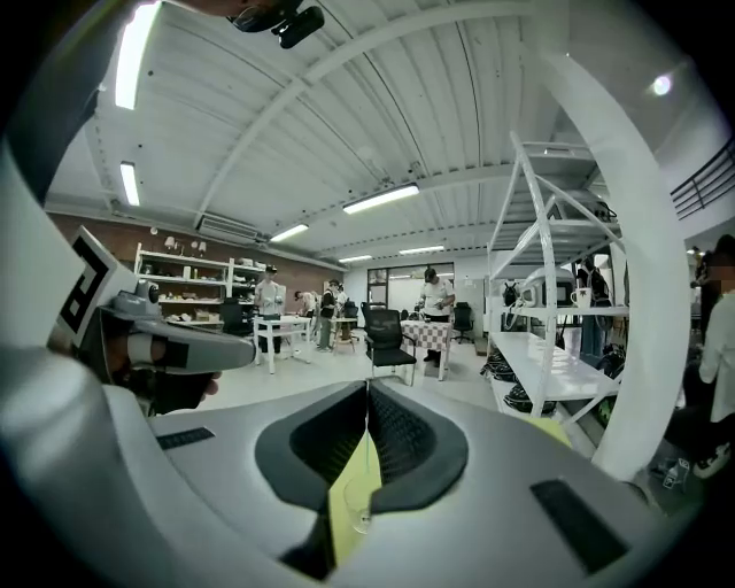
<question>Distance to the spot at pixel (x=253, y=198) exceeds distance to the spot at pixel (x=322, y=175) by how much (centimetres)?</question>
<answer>35 cm</answer>
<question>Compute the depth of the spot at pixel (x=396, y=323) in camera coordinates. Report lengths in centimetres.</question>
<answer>225 cm</answer>
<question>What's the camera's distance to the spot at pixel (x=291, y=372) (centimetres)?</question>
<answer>230 cm</answer>
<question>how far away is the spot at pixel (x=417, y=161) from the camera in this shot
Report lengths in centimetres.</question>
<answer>189 cm</answer>
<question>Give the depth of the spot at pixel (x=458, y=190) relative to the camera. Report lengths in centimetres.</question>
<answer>237 cm</answer>
